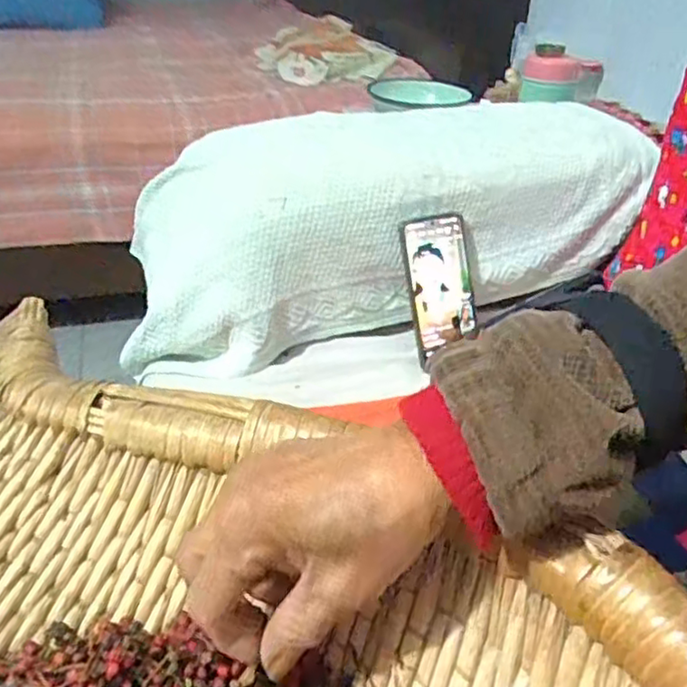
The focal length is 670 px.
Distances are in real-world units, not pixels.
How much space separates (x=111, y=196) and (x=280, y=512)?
1.279 meters

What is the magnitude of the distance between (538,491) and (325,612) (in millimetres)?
91

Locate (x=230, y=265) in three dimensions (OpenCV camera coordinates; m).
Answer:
(-0.114, -0.078, 0.671)

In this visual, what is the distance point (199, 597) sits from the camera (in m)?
0.246

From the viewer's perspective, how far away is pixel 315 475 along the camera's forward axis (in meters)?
0.246

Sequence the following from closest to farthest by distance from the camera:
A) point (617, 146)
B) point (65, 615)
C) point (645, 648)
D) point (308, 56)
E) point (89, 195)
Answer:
point (645, 648) < point (65, 615) < point (617, 146) < point (89, 195) < point (308, 56)

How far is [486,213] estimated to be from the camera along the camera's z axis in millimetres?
741

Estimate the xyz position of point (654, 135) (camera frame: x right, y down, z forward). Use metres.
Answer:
(0.381, -0.256, 0.822)

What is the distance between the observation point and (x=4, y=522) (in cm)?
34.9

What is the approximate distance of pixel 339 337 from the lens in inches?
29.24

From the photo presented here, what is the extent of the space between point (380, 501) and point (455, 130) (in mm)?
642

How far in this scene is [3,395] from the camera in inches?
15.24

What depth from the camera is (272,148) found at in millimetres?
758

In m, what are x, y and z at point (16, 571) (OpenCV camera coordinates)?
(-0.166, 0.116, 0.340)

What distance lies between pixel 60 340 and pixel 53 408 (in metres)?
1.120

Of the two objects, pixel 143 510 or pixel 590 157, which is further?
pixel 590 157

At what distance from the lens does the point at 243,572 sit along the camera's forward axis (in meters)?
0.241

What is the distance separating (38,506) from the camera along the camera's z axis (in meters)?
0.355

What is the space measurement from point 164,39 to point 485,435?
2.276m

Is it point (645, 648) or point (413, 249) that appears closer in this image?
point (645, 648)

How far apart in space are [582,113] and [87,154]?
0.957 m

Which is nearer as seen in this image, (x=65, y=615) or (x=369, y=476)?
(x=369, y=476)

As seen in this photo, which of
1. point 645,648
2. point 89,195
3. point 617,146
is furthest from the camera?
point 89,195
